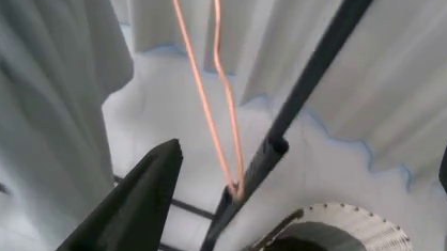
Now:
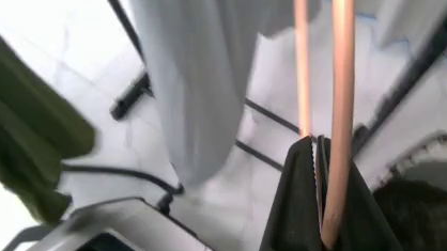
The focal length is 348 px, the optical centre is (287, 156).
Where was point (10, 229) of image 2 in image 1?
out of view
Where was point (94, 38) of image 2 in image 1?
out of view
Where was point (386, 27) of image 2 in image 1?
[245, 87]
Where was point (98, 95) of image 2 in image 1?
out of view
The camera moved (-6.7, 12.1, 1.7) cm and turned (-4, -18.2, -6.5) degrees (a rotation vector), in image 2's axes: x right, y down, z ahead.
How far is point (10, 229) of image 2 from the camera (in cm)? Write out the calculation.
Match in image 1: out of view, so can't triangulate
Depth ≈ 99.5 cm
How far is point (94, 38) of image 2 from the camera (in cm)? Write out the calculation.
Match in image 1: out of view, so can't triangulate
Depth ≈ 123.7 cm
